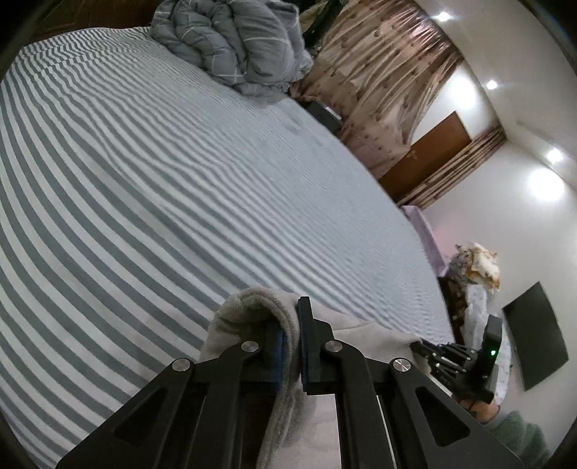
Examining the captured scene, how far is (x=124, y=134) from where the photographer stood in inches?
7.04

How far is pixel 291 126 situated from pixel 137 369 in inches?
27.30

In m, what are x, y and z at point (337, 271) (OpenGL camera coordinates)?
(0.075, -0.041, -0.333)

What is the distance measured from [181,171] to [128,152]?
6.8 cm

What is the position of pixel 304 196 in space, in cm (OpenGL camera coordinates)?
(2.8, 8.5, -39.4)

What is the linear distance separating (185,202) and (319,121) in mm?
2869

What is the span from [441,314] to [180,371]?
1094 mm

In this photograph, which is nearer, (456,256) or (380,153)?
(456,256)

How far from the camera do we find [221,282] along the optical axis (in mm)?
186

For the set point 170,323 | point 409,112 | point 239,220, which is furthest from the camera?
point 409,112

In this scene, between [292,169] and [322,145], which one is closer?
[292,169]

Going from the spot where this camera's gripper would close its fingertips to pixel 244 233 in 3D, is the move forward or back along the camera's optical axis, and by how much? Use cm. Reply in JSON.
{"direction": "forward", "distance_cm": 10.7}

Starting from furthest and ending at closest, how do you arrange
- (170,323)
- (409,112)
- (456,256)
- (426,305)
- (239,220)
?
(409,112) → (456,256) → (426,305) → (239,220) → (170,323)

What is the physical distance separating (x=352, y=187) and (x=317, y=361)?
2.242 ft

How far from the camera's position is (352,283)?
34.8 cm

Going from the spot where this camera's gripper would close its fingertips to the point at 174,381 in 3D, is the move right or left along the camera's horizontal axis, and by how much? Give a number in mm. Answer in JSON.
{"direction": "left", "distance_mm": 38}

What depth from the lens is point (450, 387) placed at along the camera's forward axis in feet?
0.651

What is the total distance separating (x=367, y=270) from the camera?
415mm

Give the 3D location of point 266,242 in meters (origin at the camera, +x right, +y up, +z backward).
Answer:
(-0.025, 0.002, -0.256)

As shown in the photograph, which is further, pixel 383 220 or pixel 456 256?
pixel 456 256

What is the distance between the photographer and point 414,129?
8.586 ft

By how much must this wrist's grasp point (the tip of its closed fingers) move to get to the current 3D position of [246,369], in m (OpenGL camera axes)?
(-0.015, -0.011, 0.060)

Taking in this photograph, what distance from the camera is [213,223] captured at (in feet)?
0.701

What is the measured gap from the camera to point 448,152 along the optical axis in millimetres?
2760

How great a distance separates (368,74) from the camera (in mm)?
2196

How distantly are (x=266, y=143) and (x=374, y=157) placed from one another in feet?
10.266

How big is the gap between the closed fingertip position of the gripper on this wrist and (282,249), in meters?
0.141
